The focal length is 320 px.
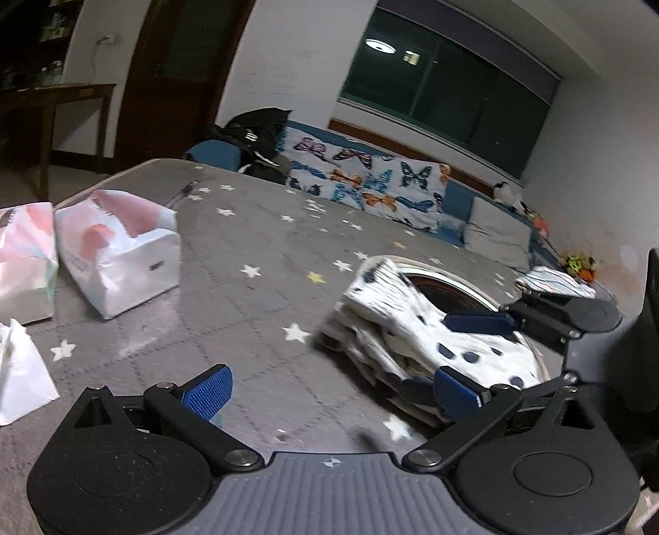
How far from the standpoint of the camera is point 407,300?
28.8cm

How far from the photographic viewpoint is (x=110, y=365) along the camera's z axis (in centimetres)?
17.6

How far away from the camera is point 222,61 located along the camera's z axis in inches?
73.43

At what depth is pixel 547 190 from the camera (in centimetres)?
243.1

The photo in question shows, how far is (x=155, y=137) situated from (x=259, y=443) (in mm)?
2624

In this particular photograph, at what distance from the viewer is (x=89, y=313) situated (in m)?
0.205

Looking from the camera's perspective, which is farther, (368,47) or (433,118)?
(433,118)

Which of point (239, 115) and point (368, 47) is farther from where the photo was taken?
point (368, 47)

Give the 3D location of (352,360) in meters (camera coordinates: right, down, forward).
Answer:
(0.020, 0.080, 0.264)

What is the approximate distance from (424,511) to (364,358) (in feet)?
0.696

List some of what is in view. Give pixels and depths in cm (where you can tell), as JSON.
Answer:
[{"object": "butterfly-print sofa", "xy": [374, 185], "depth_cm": 196.1}, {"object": "crumpled white tissue", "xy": [14, 375]}, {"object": "grey star-patterned table", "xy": [264, 248], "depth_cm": 39.4}]

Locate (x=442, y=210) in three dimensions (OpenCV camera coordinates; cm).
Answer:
(80.8, -42.3, 215.3)

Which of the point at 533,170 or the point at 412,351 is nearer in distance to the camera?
the point at 412,351

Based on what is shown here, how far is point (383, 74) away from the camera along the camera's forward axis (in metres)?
2.452

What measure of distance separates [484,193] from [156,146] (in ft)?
8.897

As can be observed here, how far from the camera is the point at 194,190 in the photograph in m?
0.497

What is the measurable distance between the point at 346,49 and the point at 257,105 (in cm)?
73.5

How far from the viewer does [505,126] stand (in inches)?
103.89
